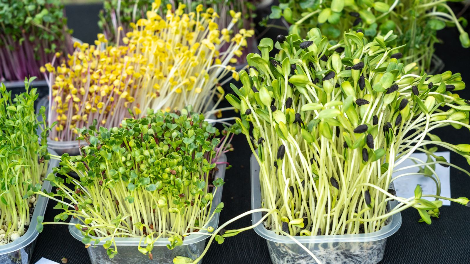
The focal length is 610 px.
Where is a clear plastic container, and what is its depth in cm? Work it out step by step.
Position in the image: (160, 245)
Opposite edges: (91, 261), (218, 217)
Apparent span = sqrt((218 - 91)**2 + (261 - 217)**2) = 134 px
Physical span ~ 10.8 cm
Depth = focal length * physical span / apparent span = 610 * 10.8 / 134 = 49.2 cm
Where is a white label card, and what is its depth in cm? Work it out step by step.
Position in the image: (423, 180)
Opposite edges: (393, 181), (450, 177)
Apparent span = sqrt((450 - 393)**2 + (181 - 177)**2) = 57 px
Physical span ~ 5.5 cm
Depth = focal length * physical span / apparent span = 610 * 5.5 / 57 = 58.9 cm
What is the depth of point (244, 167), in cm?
64.9
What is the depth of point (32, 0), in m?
0.724
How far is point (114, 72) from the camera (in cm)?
61.8
